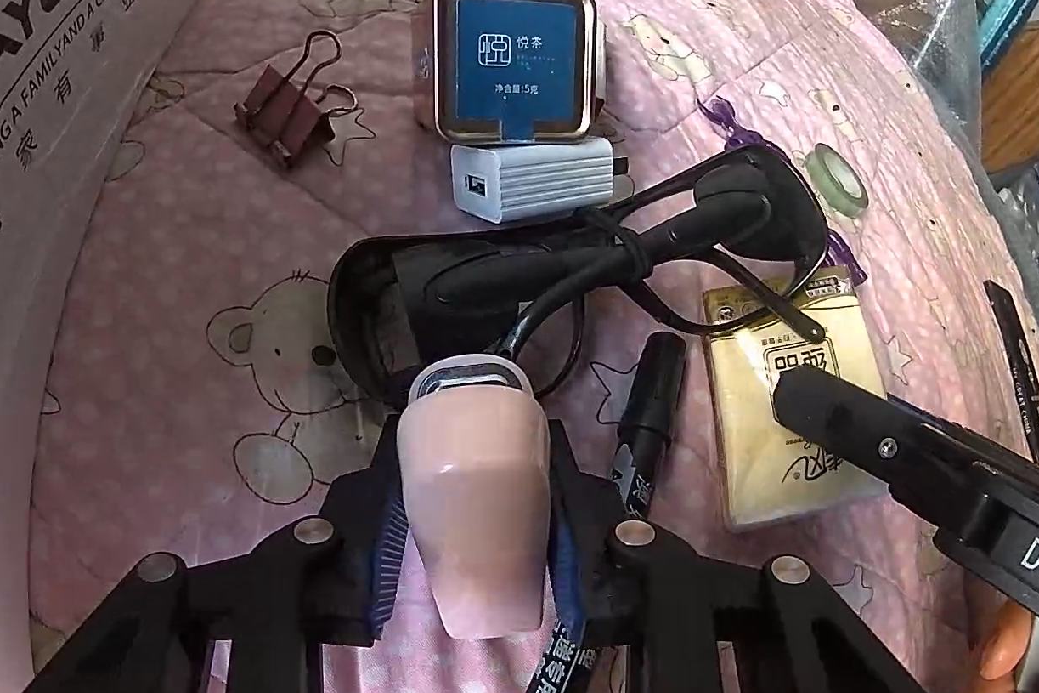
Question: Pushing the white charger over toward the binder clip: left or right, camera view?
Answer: Left

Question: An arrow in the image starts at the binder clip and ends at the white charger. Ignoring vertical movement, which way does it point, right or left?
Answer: Right

